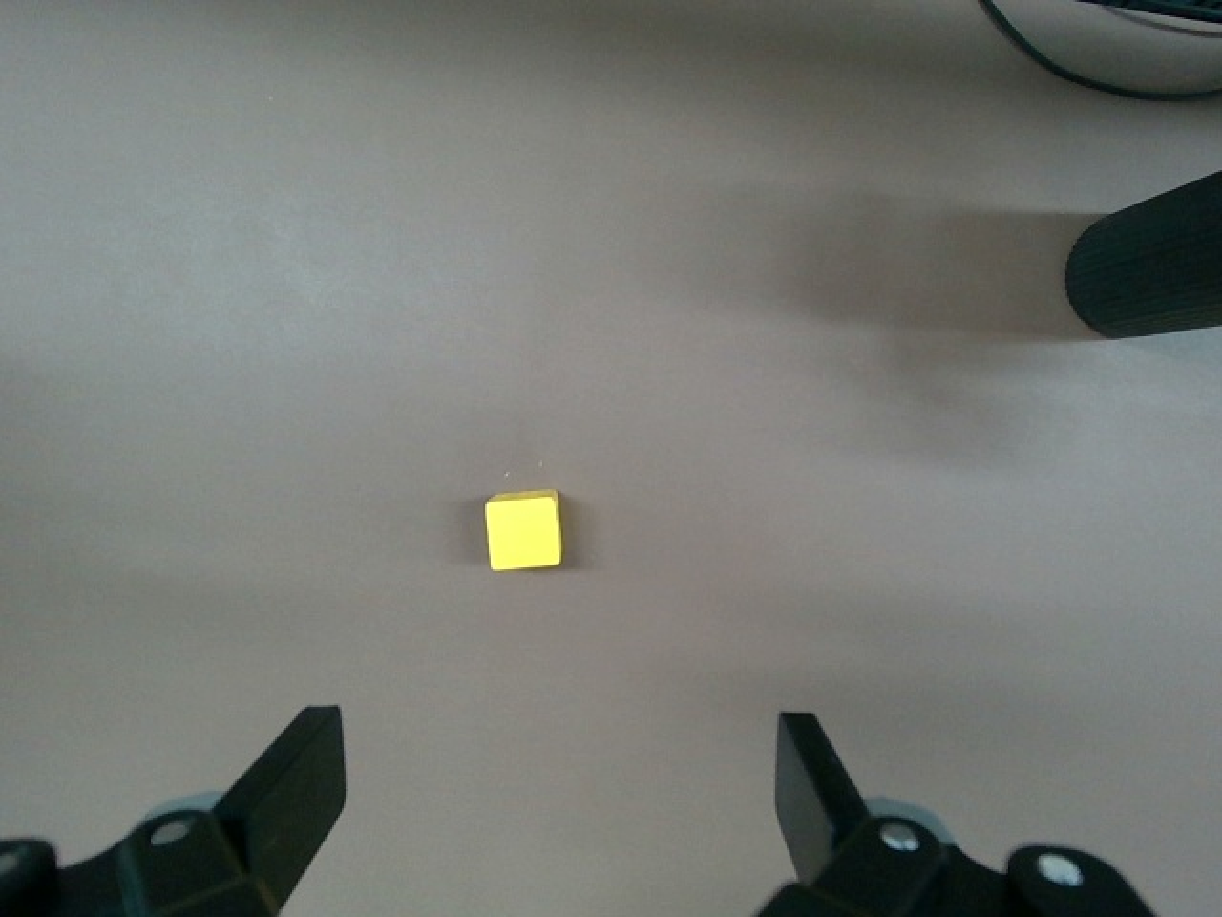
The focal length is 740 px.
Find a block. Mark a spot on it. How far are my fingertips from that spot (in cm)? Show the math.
Where the fingertips would meet: at (567, 730), depth ≈ 16.4 cm
Block: at (524, 532), depth ≈ 52.6 cm
Forward = object depth − fingertip depth = 52.6 − 16.4 = 36.2 cm
Right of the fingertips ≈ -5.4 cm
Down from the fingertips ≈ -1.0 cm
Total distance = √(forward² + right² + down²) = √(36.2² + (-5.4)² + (-1.0)²) = 36.6 cm
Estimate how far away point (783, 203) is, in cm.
56.0
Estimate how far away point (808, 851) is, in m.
0.126
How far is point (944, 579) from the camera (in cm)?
58.2
